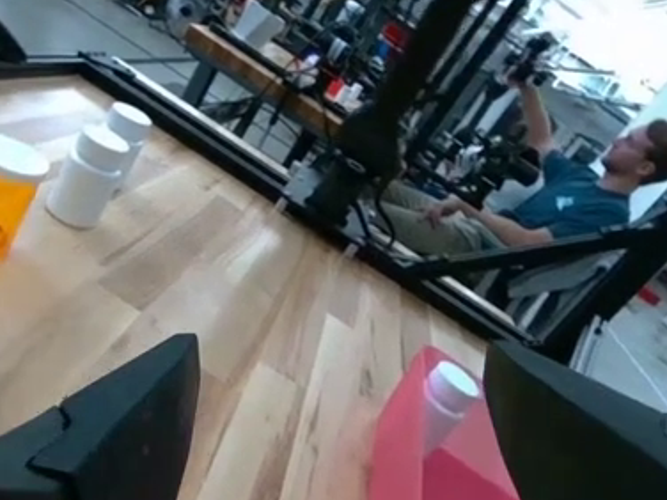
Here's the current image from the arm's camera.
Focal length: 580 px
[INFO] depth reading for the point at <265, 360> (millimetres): 432
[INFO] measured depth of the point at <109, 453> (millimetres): 64
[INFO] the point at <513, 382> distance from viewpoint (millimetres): 97
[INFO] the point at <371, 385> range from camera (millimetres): 498
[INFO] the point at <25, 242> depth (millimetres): 379
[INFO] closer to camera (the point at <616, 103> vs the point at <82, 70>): point at <82, 70>
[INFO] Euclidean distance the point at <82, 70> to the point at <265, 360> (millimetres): 504
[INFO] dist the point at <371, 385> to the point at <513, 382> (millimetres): 413
